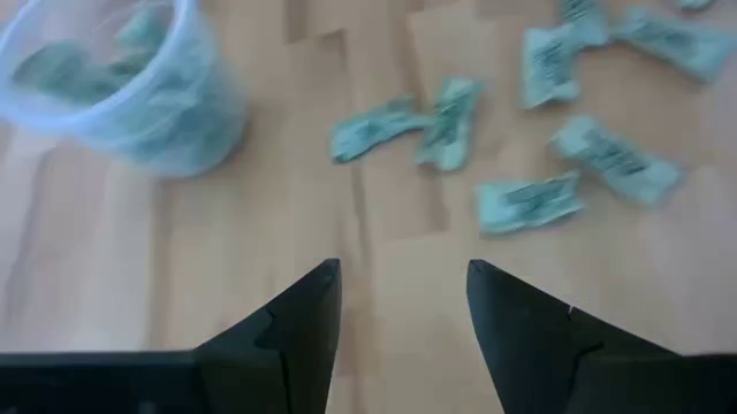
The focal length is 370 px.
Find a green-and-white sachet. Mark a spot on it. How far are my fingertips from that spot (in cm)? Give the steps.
Where the fingertips would meet: pixel (406, 275), depth ≈ 11.0 cm
Green-and-white sachet: pixel (443, 150), depth ≈ 20.4 cm
Forward = object depth - fingertip depth = 20.4 - 11.0 = 9.4 cm
Right of the fingertips ≈ 2.9 cm
Down from the fingertips ≈ -5.2 cm
Distance = √(forward² + right² + down²) = √(9.4² + 2.9² + (-5.2)²) = 11.1 cm
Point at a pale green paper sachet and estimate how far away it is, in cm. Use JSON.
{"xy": [640, 176], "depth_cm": 17.9}
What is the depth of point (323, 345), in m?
0.081
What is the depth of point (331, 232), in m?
0.205
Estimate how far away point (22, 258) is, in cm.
23.9
